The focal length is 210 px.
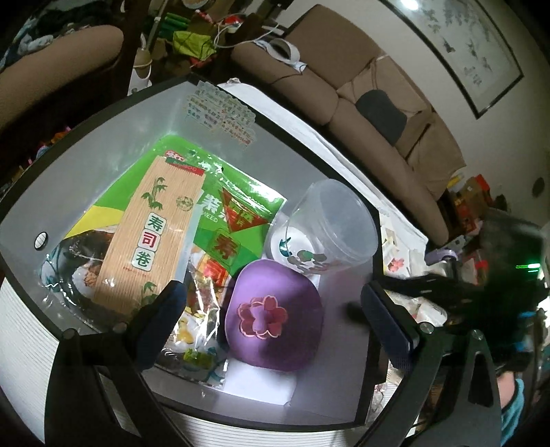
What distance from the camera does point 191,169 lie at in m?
0.267

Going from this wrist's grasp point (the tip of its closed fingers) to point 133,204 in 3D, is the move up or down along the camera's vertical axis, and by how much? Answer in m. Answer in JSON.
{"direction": "up", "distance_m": 0.054}

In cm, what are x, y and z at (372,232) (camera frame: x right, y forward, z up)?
(12.9, 25.5, -1.4)

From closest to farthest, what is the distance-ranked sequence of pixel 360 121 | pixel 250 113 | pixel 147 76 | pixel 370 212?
pixel 250 113 < pixel 370 212 < pixel 147 76 < pixel 360 121

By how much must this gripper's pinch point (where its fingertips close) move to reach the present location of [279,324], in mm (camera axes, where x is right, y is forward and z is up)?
(7, 91, -80)

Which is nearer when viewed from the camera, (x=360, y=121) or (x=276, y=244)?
(x=276, y=244)

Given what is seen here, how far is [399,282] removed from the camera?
0.167 metres

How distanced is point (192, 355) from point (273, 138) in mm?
263

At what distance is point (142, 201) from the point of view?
0.683 feet

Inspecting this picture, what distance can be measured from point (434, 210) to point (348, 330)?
58.57 inches

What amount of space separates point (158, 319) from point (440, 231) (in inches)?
64.92

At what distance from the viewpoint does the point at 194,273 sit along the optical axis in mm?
210

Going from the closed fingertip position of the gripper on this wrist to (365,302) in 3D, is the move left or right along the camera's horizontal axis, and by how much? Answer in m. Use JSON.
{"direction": "right", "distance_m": 0.051}

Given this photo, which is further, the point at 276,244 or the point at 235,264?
the point at 276,244

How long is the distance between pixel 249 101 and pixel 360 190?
1.193 ft

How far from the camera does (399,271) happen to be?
1.595 feet

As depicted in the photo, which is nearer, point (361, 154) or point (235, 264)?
point (235, 264)

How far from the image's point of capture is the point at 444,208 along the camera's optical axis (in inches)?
53.51

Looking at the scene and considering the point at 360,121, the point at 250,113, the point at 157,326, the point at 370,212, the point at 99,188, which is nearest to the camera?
the point at 157,326

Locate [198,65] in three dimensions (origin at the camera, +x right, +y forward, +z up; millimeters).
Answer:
(-428, 911, 895)

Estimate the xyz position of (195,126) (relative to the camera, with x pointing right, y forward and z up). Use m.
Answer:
(-0.110, 0.263, 0.135)

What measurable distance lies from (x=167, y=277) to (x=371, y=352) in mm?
215

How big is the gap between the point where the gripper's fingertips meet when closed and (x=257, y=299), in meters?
0.115

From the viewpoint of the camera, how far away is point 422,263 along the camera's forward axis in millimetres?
567

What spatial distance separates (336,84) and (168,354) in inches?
60.52

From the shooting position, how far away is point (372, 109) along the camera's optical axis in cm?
111.3

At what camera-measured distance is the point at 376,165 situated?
0.992 meters
